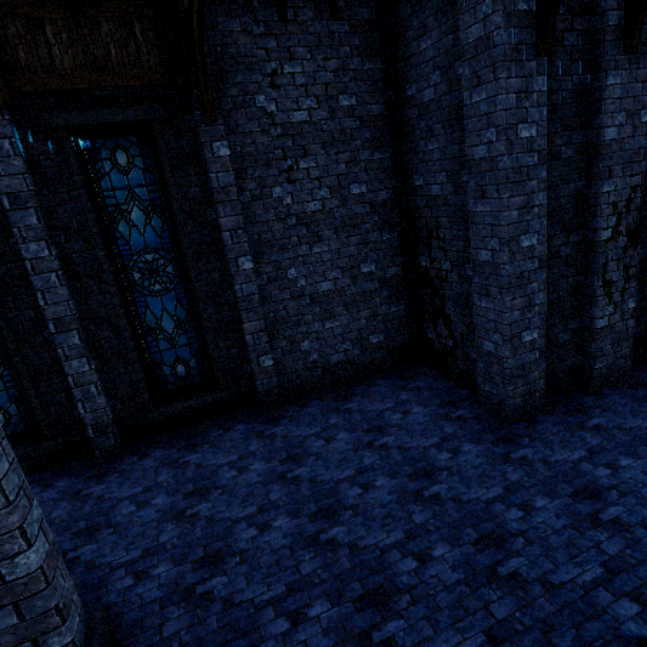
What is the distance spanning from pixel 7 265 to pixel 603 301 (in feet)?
31.6

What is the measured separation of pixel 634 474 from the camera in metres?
5.67

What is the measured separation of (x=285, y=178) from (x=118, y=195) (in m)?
2.85

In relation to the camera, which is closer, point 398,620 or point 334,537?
point 398,620

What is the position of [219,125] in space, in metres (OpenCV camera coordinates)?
(-1.69, -3.28, 7.87)

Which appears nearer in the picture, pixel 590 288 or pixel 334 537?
pixel 334 537

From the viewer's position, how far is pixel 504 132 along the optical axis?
6.04 metres

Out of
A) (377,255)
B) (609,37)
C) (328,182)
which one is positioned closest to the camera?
(609,37)

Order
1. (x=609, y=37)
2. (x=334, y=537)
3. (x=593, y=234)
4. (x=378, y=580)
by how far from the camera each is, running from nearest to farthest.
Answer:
(x=378, y=580) → (x=334, y=537) → (x=609, y=37) → (x=593, y=234)

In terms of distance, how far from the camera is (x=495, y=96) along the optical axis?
597 centimetres

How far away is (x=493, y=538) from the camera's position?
510cm

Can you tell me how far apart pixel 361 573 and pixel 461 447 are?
8.92 ft

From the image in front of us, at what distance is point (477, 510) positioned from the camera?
5.58 metres

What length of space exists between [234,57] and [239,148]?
4.52 feet

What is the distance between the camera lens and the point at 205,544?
5871mm

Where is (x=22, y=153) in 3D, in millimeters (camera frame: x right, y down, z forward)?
(-4428, -2498, 7197)

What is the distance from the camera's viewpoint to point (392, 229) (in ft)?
30.9

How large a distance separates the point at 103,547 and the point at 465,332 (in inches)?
259

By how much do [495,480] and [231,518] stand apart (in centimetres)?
365

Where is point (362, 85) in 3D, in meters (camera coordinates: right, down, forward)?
(0.76, -4.38, 8.57)

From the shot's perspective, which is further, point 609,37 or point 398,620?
point 609,37

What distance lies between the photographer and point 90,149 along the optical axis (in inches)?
307

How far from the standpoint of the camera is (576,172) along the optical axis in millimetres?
6960
